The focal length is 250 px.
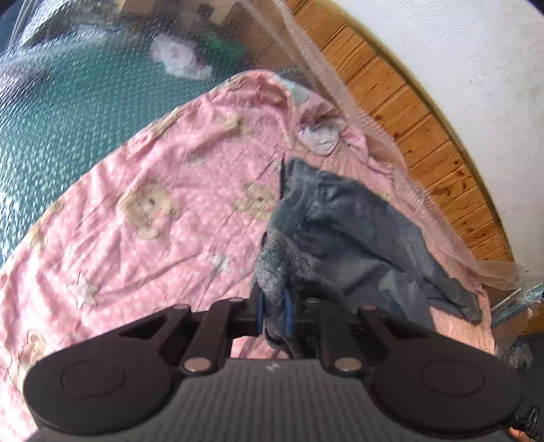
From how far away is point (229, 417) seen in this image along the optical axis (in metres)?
0.041

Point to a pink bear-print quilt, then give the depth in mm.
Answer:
[143, 218], 213 mm

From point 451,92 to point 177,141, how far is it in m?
0.575

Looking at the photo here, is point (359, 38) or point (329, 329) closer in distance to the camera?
point (329, 329)

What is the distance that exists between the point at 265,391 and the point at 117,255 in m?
0.189

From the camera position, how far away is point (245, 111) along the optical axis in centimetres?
37.9

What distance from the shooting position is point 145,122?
26.6 cm

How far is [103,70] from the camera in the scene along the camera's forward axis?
0.242m

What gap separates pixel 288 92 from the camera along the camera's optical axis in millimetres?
377

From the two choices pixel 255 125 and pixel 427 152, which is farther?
pixel 427 152

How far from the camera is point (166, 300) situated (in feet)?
0.646

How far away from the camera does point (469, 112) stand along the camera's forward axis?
419 mm

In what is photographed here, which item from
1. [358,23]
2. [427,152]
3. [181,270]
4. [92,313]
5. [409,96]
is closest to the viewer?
[92,313]

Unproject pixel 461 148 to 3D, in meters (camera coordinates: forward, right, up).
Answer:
(0.492, 0.483, 0.214)

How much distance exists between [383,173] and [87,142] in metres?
0.615

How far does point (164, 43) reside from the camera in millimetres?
314

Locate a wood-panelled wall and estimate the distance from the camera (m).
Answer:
(431, 129), 0.490 m

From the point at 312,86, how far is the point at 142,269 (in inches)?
17.03

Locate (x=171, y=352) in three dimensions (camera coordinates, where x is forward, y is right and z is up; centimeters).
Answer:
(6.8, -3.2, -3.8)
